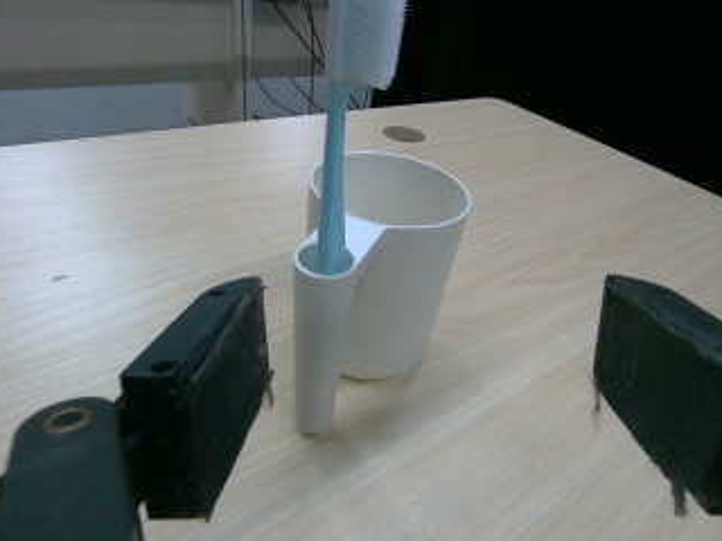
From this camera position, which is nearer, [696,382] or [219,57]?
[696,382]

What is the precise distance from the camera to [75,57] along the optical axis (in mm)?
1344

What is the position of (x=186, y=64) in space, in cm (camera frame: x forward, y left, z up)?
(151.2, 52.4, 62.3)

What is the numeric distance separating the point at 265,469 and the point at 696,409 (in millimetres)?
181

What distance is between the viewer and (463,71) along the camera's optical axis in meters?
1.410

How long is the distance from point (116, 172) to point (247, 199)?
0.109m

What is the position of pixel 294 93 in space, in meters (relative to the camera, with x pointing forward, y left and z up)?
(2.008, 0.266, 0.719)

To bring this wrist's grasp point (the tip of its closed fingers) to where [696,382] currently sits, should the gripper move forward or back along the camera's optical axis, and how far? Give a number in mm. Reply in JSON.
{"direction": "back", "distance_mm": 43}

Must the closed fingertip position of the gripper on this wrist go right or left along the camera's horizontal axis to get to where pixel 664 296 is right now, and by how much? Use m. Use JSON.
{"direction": "right", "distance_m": 0.038}

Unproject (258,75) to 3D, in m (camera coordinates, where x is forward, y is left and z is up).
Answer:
(1.680, 0.343, 0.660)

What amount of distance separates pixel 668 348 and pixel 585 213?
413 mm

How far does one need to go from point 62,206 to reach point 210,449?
0.349 m

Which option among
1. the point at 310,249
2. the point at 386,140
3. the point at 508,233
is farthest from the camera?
the point at 386,140

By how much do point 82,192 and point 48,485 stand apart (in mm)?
374

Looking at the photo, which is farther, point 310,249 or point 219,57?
point 219,57

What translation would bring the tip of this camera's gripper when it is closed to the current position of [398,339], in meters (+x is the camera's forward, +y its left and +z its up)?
(0.127, -0.001, -0.026)

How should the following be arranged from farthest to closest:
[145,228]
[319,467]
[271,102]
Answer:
[271,102] > [145,228] > [319,467]

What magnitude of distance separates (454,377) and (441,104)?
0.498 meters

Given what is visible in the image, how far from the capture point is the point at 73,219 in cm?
34.8

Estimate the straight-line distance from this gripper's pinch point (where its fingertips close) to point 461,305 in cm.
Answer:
21.0

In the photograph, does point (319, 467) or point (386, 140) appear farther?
point (386, 140)

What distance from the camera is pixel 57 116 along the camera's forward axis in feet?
6.502

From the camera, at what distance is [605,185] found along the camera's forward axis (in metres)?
0.509

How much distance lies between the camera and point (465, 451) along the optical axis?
0.228 meters

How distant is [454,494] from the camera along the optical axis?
210mm

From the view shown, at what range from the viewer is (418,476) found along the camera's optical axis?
0.708 ft

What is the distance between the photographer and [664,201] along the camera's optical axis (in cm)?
49.4
